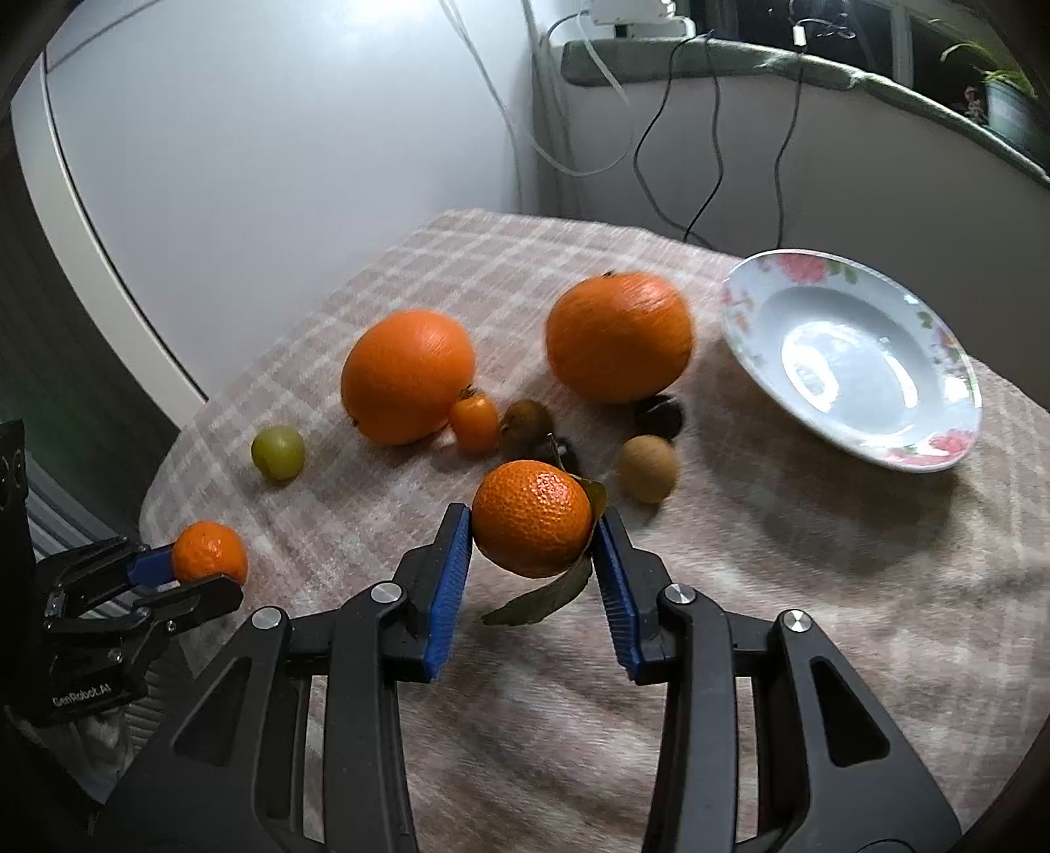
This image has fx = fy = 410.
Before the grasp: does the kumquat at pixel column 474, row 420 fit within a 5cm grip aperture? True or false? true
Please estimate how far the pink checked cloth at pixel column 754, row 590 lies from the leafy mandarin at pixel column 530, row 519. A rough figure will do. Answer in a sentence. Between the pink checked cloth at pixel column 754, row 590 and the leafy mandarin at pixel column 530, row 519, the distance is 10cm.
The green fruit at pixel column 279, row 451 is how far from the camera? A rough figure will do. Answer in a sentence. The camera depth at the green fruit at pixel column 279, row 451 is 20cm.
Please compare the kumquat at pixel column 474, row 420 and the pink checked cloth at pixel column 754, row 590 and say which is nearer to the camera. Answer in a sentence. Between the kumquat at pixel column 474, row 420 and the pink checked cloth at pixel column 754, row 590, the one that comes first in depth is the pink checked cloth.
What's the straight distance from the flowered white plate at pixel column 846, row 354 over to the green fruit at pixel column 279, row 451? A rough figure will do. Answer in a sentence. As the crow flies, the flowered white plate at pixel column 846, row 354 to the green fruit at pixel column 279, row 451 is 34cm.
